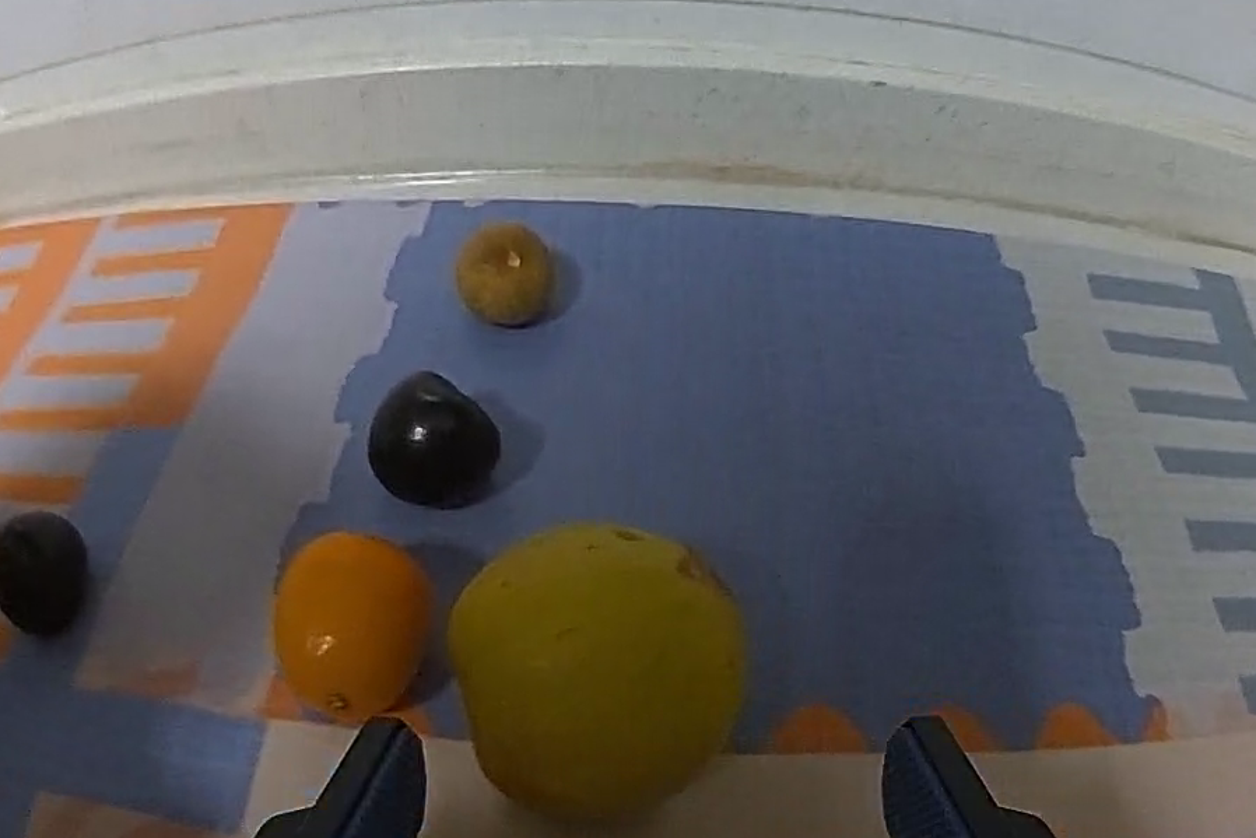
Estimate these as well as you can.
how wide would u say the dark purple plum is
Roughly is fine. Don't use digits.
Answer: Thirty millimetres.
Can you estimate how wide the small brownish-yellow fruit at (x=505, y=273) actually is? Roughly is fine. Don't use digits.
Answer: Twenty-seven millimetres.
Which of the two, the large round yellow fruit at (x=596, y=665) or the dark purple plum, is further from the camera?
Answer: The dark purple plum.
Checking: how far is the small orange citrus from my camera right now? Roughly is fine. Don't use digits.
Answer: One hundred forty-five millimetres.
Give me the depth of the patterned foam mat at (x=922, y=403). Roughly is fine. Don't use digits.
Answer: Two hundred seventeen millimetres.
